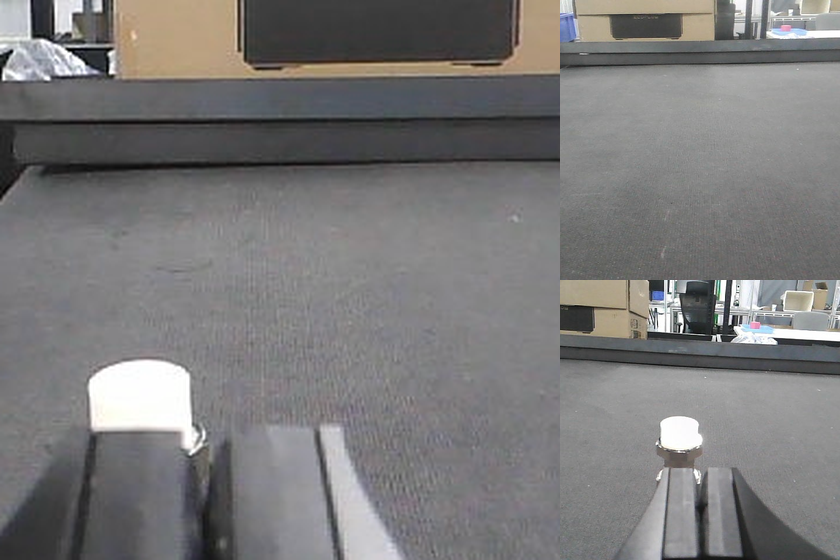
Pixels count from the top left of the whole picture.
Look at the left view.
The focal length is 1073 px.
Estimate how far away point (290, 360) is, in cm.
56.8
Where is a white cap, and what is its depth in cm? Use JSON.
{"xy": [147, 399], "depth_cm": 33.0}
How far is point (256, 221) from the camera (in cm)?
81.1
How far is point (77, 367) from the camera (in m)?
0.573
